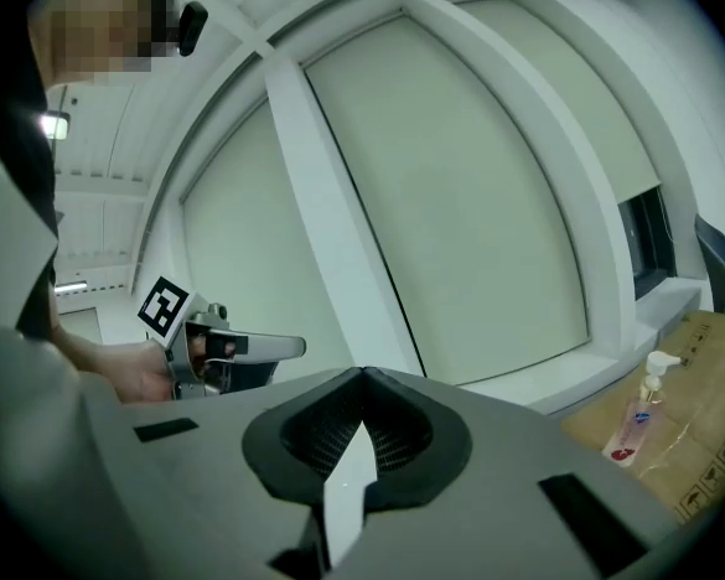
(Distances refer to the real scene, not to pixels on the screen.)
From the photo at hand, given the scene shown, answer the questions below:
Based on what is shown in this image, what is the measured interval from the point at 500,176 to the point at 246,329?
1.766 meters

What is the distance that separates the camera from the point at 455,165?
0.660m

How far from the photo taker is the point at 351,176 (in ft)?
2.731

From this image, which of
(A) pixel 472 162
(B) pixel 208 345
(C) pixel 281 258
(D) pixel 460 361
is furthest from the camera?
(C) pixel 281 258

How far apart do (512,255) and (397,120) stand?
816 millimetres

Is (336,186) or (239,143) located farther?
(239,143)

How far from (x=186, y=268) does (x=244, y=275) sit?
3.444 ft

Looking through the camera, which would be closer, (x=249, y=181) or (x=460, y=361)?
(x=460, y=361)

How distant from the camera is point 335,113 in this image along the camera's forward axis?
792mm

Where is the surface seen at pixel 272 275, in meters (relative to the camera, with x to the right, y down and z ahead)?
(-0.557, -0.084, 1.083)

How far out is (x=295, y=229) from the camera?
974 millimetres

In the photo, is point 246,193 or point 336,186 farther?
point 246,193

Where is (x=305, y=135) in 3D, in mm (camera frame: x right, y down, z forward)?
(-265, -711, 688)

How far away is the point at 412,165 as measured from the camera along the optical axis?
2.372ft

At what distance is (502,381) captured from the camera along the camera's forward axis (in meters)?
0.699

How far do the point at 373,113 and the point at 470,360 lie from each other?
51.11 inches

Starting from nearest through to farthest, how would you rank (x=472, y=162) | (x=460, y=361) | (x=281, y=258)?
(x=472, y=162) → (x=460, y=361) → (x=281, y=258)

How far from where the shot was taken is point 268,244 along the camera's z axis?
41.81 inches

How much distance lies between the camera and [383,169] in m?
0.771

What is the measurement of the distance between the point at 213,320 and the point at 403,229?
2.500ft

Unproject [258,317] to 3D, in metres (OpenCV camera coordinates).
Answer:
(-0.713, 0.197, 1.185)

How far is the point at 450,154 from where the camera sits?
2.151 ft

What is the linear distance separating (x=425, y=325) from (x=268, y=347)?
748 mm
